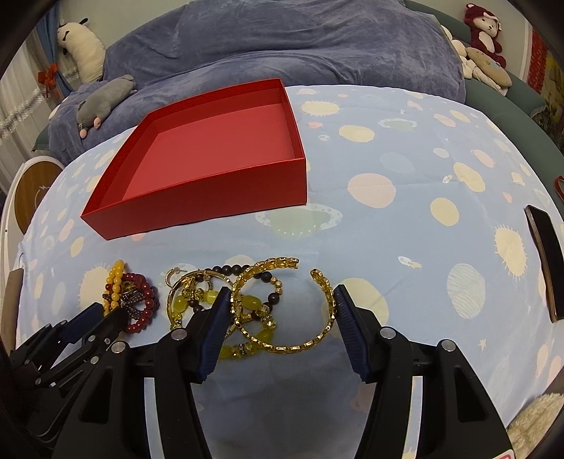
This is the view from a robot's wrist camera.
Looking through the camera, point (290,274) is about 157 mm away.
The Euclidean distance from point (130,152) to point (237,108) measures 188 mm.
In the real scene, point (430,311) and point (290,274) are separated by 110 mm, point to point.
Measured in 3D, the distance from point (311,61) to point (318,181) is 777 mm.
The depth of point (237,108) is 316 mm.
